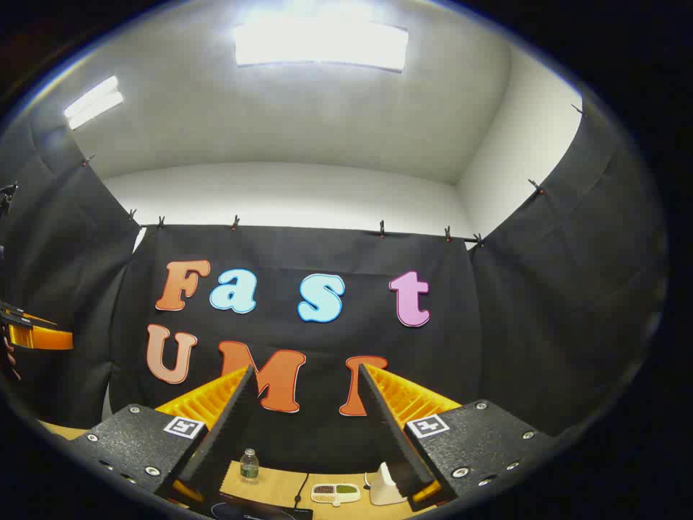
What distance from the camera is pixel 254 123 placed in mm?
1718

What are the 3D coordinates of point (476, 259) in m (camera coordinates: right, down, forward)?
(0.702, -0.006, 1.086)

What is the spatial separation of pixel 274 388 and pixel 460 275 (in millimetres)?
972

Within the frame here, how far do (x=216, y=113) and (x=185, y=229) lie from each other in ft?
4.951

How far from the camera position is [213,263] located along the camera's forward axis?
925mm

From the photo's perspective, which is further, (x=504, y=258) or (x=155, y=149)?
(x=155, y=149)

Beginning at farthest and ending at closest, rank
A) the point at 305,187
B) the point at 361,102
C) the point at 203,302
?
the point at 305,187, the point at 361,102, the point at 203,302

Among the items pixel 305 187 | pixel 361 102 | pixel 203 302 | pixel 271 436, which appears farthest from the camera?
pixel 305 187

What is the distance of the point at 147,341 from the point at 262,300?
610 millimetres

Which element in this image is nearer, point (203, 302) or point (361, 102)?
point (203, 302)

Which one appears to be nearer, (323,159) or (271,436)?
(271,436)

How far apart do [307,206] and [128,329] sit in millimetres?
1750

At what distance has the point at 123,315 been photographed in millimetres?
683

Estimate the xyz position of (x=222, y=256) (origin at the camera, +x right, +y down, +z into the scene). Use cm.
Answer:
(-56.5, -1.9, 95.0)

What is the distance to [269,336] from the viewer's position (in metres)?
0.786

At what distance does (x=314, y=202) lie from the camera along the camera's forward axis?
6.644ft

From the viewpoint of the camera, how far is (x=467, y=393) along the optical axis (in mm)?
710

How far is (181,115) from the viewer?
4.465 ft

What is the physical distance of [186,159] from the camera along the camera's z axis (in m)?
1.989

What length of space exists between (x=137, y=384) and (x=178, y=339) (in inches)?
15.82

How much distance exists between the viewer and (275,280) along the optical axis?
2.992 feet

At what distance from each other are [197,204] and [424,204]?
226.8 centimetres

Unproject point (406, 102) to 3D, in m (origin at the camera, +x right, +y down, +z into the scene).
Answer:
(0.613, -1.558, 1.508)
